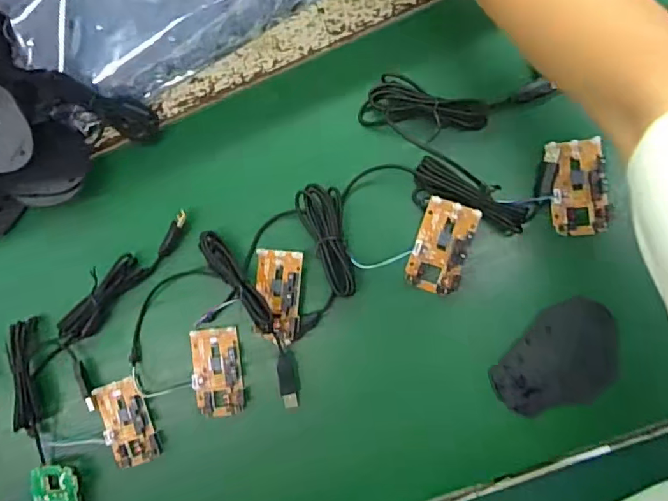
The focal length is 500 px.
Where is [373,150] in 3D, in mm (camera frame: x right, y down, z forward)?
(40, -101, 508)

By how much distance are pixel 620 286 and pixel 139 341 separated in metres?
0.438

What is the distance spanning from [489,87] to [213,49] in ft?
0.837

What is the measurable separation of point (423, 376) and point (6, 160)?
0.454m

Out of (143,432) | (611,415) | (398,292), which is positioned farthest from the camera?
(398,292)

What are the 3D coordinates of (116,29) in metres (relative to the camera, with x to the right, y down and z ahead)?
(-0.194, -0.197, 0.447)

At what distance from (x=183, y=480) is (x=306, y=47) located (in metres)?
0.435

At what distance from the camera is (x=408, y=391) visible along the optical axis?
1.769 ft

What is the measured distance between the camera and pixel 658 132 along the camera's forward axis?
0.275 meters

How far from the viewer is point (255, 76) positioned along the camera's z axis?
46.3 centimetres

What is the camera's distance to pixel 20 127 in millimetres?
446

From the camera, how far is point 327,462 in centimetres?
54.7

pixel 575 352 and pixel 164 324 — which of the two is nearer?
pixel 575 352

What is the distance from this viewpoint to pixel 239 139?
504 millimetres

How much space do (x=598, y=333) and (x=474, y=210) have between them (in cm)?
14.8

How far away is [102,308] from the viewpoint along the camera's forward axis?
470 millimetres

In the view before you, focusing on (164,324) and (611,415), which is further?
(164,324)

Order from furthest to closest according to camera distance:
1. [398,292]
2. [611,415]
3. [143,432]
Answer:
[398,292] > [143,432] > [611,415]

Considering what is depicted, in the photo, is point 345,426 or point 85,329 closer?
point 85,329

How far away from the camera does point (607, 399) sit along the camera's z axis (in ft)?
1.387

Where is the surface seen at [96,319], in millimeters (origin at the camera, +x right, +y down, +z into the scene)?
(-224, 65, 473)

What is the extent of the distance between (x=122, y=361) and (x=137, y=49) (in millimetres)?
295

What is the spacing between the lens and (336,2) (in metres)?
0.456
